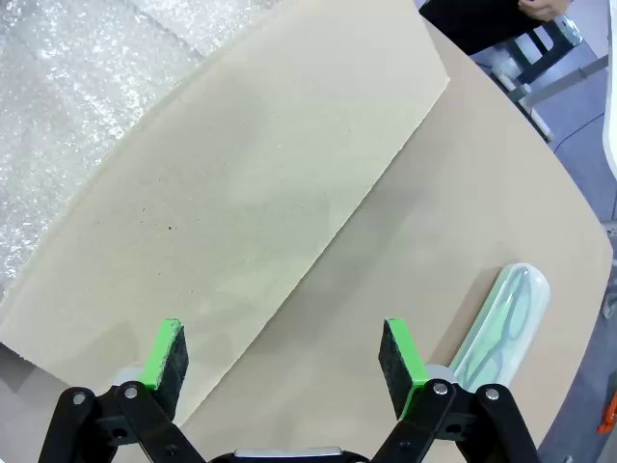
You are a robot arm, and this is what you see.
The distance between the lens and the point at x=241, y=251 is 0.185 m.
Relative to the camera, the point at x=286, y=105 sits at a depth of 0.179 m.
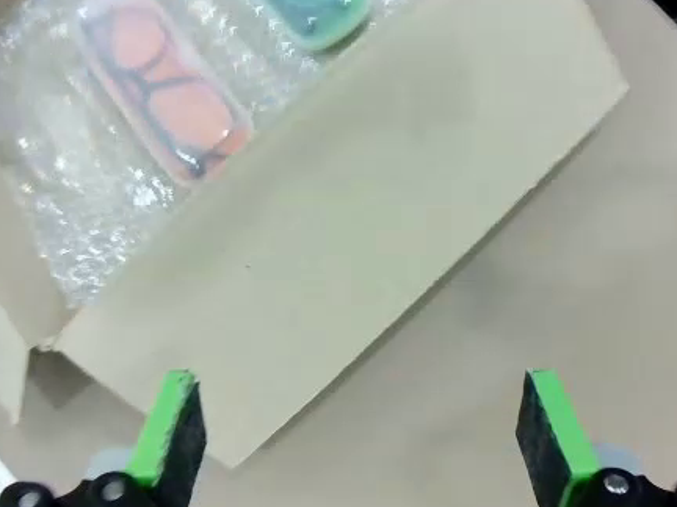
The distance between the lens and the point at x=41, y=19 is 0.363 m.
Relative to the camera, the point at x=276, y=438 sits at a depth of 0.354 m.
